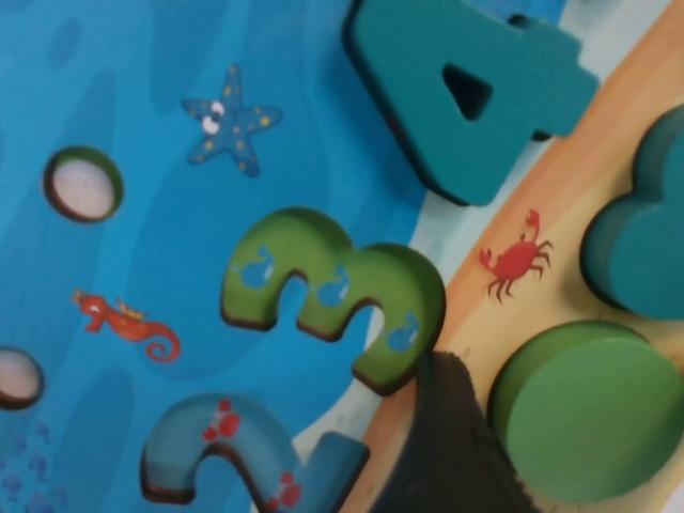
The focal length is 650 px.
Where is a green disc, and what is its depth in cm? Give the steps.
Pixel: (593, 410)
Opposite edges: (547, 330), (634, 488)
Apparent span = √((634 − 547)² + (488 − 330)²) = 180 px
Physical span ≈ 3.6 cm
Depth = focal length × physical span ÷ apparent span = 650 × 3.6 ÷ 180 = 13.0 cm
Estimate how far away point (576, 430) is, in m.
0.123
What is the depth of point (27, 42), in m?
0.105
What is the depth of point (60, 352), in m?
0.120
